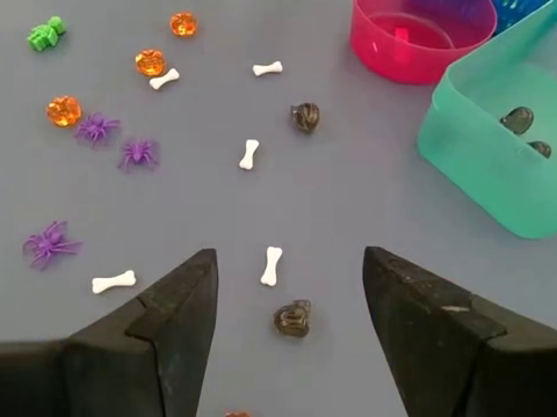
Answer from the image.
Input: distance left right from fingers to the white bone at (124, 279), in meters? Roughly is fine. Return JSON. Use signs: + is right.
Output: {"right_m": -0.09}
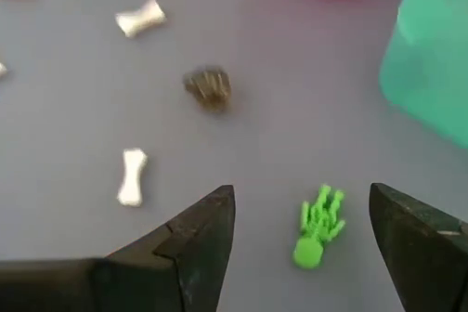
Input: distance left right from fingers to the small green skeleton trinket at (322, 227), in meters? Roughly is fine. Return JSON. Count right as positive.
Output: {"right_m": 0.01}
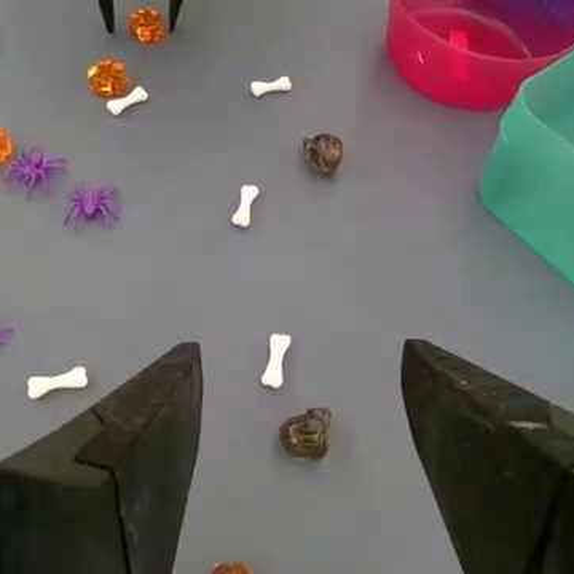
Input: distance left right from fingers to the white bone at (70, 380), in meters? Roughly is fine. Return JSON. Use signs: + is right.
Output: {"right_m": -0.09}
